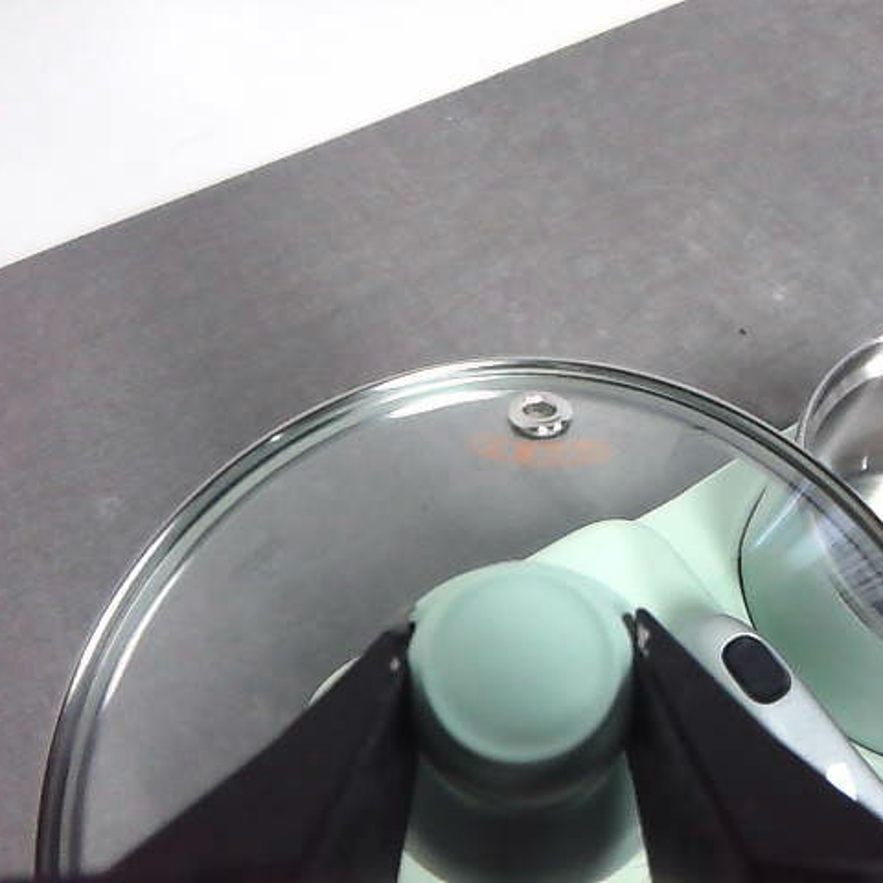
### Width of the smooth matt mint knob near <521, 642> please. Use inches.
1.0 in

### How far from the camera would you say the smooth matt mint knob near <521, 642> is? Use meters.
0.104 m

